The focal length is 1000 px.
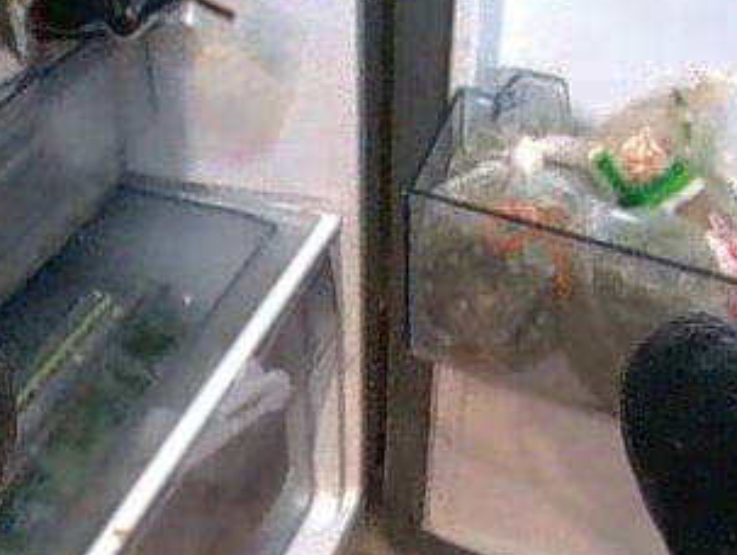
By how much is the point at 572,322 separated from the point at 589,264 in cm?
2.8

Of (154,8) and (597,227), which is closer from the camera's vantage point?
(597,227)

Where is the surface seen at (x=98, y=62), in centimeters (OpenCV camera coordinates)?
(-14.2, -11.3, 51.9)

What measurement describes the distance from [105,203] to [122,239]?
0.033 meters

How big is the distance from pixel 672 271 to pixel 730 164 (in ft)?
0.267

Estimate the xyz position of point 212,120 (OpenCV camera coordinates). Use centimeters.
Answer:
(-8.9, -8.8, 56.3)

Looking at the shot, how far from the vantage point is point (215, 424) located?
18.77 inches

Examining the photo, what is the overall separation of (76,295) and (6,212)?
0.061 metres

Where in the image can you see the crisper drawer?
[137, 410]

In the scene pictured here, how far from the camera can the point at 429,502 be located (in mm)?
712

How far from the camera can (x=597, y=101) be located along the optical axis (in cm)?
46.5

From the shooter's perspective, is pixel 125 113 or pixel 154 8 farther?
pixel 125 113

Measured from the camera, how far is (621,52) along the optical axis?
447 millimetres

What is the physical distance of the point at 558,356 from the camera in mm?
425

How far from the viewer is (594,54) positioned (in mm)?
453

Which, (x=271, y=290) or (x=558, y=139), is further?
(x=271, y=290)

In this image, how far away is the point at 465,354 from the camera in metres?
0.447

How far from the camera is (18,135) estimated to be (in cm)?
47.9
